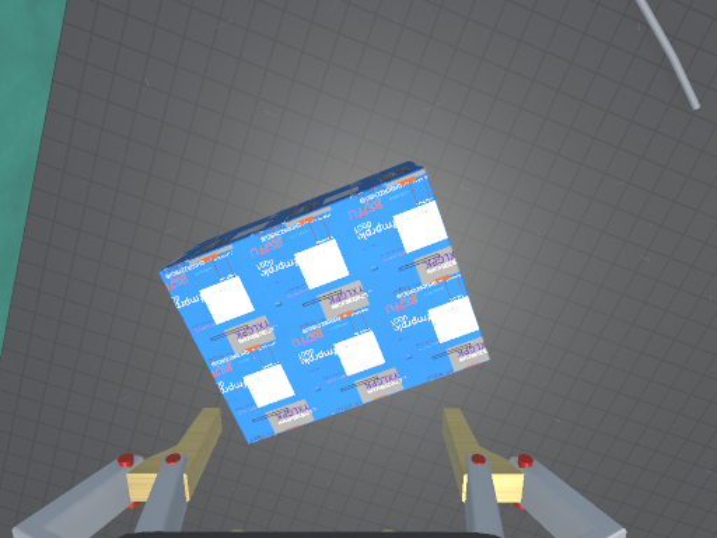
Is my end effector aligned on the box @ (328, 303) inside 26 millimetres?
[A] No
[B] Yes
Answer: [B] Yes
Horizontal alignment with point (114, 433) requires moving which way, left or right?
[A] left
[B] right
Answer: [A] left
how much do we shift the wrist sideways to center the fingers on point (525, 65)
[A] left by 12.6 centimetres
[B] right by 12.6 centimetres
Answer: [B] right by 12.6 centimetres
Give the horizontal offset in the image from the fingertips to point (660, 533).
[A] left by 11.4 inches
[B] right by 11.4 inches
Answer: [B] right by 11.4 inches
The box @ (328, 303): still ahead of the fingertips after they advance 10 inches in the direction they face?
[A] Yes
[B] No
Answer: [B] No
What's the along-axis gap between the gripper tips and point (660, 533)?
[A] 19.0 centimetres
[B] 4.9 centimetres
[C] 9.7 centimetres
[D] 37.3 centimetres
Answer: [A] 19.0 centimetres
